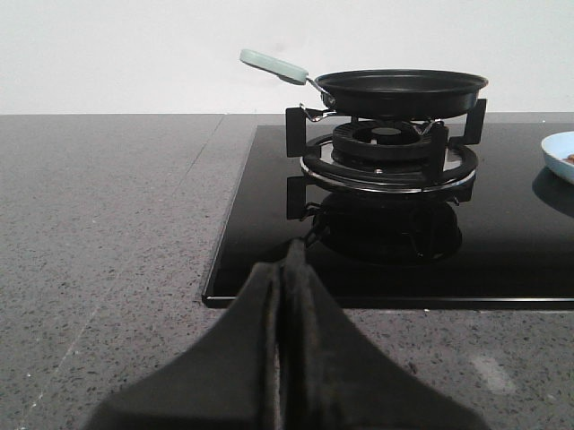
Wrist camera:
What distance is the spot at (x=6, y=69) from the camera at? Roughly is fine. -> 0.70m
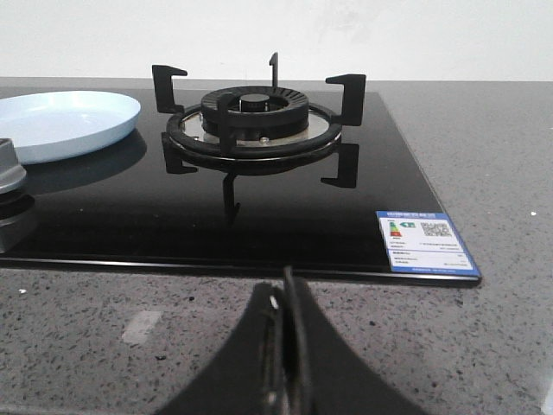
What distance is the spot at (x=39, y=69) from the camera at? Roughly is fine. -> 0.72m
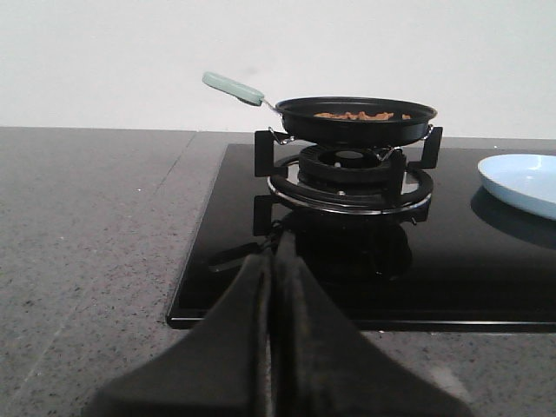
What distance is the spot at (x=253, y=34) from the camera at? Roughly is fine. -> 0.67m
